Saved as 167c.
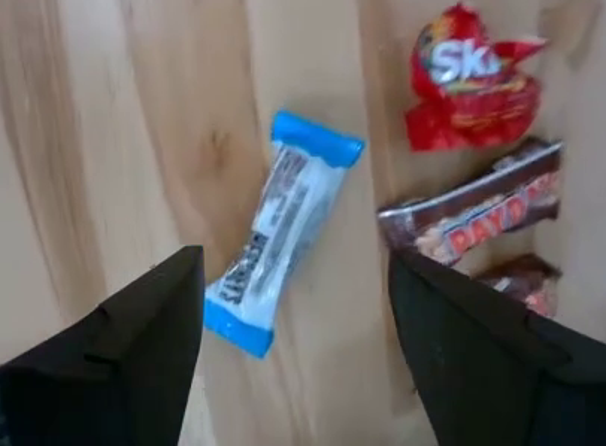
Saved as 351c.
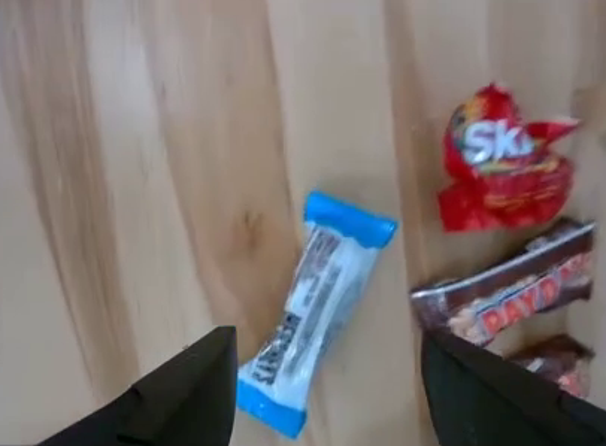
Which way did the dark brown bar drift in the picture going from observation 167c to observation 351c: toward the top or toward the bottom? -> toward the bottom
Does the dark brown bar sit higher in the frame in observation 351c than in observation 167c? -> no
